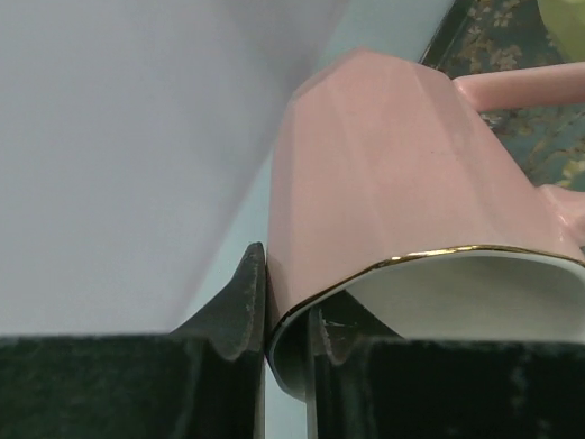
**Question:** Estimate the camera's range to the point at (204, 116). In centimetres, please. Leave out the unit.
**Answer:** 54.0

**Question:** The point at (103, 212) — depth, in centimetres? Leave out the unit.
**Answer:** 54.0

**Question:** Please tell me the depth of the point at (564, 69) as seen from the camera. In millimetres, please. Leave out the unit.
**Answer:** 126

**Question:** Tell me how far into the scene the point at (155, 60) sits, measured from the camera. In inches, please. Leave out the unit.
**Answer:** 18.7

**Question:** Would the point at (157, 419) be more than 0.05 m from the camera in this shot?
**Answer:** No

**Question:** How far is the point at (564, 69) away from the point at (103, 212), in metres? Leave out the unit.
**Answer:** 0.520

